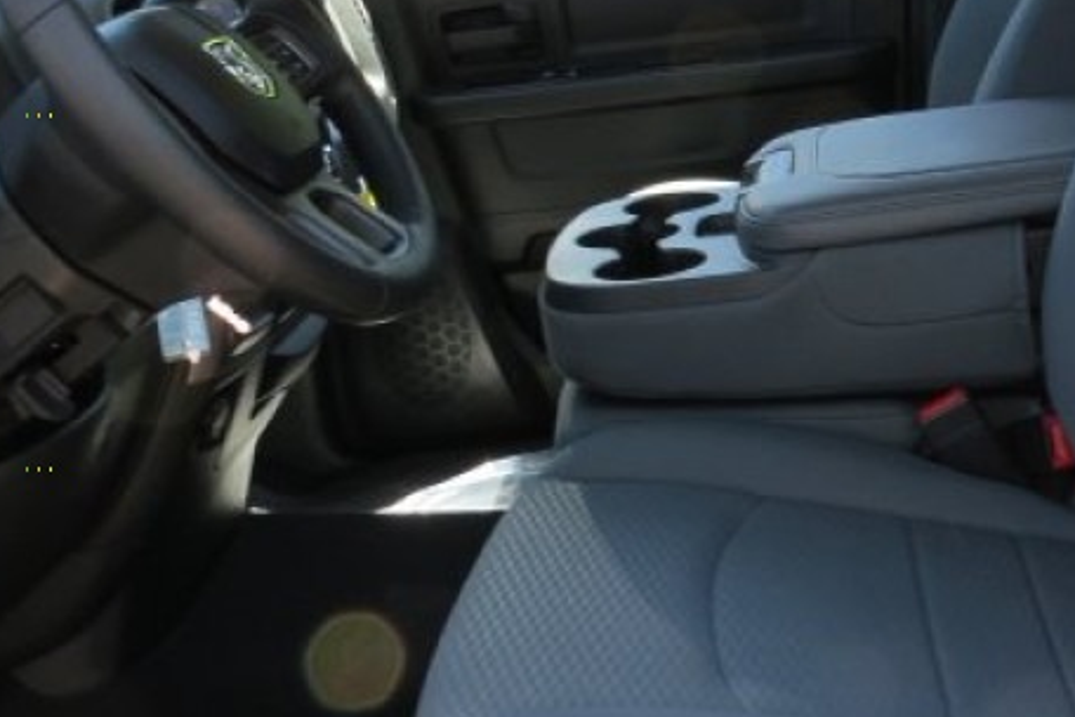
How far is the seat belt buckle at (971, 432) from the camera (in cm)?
184.9
